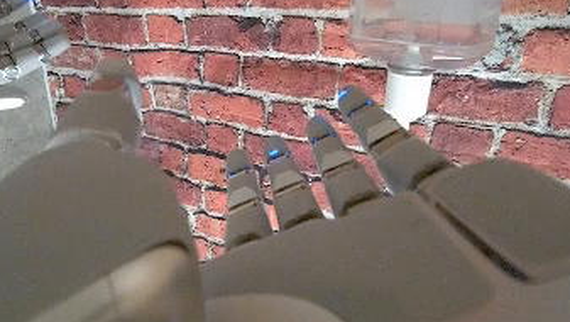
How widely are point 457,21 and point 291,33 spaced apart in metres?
0.44

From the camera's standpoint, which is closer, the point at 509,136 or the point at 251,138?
the point at 509,136

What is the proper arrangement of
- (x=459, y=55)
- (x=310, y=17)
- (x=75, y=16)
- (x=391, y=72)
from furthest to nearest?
(x=75, y=16) > (x=310, y=17) > (x=391, y=72) > (x=459, y=55)

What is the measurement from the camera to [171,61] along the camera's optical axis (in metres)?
0.77

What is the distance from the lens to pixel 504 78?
556 mm

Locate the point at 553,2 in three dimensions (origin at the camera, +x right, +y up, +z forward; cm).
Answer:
(34.3, 18.9, 50.7)

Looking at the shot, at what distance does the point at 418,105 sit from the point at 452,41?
2.13 inches

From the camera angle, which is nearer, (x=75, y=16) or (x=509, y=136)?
(x=509, y=136)

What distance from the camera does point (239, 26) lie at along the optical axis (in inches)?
26.80

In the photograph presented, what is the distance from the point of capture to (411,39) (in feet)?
0.81

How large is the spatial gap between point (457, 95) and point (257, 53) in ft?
1.10

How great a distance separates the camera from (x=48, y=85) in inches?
35.67

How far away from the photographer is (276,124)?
0.71m

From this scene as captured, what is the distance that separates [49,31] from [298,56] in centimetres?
41.1

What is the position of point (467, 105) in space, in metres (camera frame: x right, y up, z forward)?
(0.267, 0.078, 0.585)

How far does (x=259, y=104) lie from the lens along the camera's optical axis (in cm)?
71.5

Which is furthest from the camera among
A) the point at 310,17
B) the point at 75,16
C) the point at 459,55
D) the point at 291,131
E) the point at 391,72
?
the point at 75,16

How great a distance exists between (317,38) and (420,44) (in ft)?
1.34

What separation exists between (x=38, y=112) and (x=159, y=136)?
34.9 centimetres

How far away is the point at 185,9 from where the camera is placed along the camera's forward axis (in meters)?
0.70

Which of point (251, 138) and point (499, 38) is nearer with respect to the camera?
point (499, 38)

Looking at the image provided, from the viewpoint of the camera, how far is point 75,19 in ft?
2.65

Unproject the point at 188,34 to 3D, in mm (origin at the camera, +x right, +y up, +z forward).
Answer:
(-194, 233, 725)
